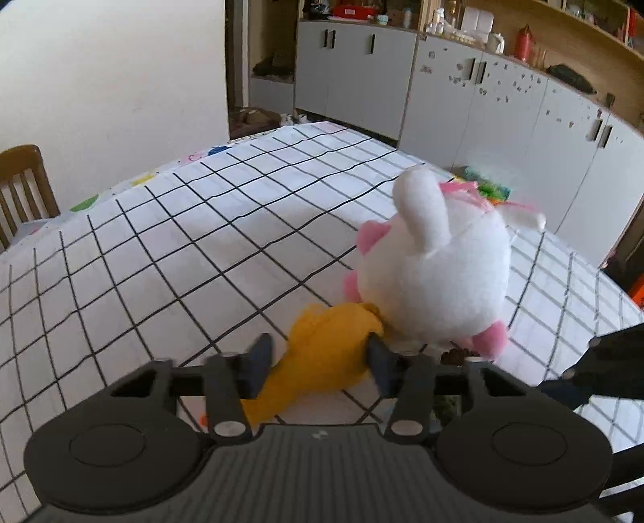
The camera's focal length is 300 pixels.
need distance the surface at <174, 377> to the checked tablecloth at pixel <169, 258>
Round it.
Approx. 0.16 meters.
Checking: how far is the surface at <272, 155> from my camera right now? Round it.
Approx. 0.36 meters.
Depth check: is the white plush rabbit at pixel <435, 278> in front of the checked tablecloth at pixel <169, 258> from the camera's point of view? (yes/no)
Yes.
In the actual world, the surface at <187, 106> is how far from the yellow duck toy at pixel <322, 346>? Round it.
Approx. 1.10 meters.
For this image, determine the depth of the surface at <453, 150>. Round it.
Approx. 1.67 meters.
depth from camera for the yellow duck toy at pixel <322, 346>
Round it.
Approx. 0.14 meters.
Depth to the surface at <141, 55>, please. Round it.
Approx. 0.65 meters.
